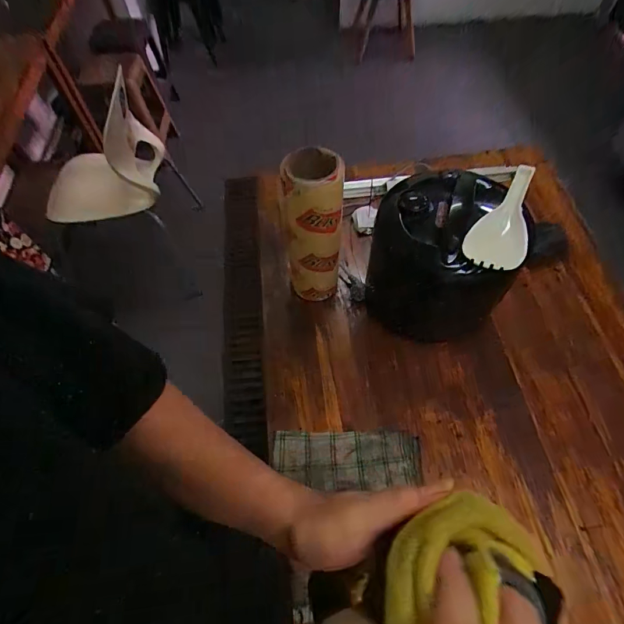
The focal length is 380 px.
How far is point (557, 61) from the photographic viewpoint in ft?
3.686

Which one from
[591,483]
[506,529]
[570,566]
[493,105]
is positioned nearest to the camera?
[506,529]

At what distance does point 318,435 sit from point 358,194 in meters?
0.668

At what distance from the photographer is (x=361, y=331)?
0.811 meters

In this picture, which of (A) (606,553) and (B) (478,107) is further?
(B) (478,107)

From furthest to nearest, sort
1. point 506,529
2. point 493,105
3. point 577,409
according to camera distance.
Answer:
point 493,105
point 577,409
point 506,529

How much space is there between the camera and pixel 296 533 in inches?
9.40

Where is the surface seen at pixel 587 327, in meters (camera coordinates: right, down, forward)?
(0.593, 0.035, 0.823)

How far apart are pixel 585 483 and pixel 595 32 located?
1161 mm

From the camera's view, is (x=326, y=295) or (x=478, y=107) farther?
(x=478, y=107)

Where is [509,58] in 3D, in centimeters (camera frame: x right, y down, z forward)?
(54.6, -69.7, 109.6)

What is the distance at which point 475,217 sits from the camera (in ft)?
2.052

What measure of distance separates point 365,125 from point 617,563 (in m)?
1.160

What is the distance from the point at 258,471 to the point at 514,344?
29.07 inches

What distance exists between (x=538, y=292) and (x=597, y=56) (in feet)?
2.485

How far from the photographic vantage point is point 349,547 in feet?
0.731

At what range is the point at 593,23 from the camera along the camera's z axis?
1033 mm

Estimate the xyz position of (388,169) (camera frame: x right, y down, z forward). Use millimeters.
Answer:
(227, -421, 1159)

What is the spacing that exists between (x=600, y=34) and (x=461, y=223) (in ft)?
2.804

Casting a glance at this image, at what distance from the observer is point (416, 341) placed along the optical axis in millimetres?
784

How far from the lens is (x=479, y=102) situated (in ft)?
3.929

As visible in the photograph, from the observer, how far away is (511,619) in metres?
0.153

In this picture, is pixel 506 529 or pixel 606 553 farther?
pixel 606 553
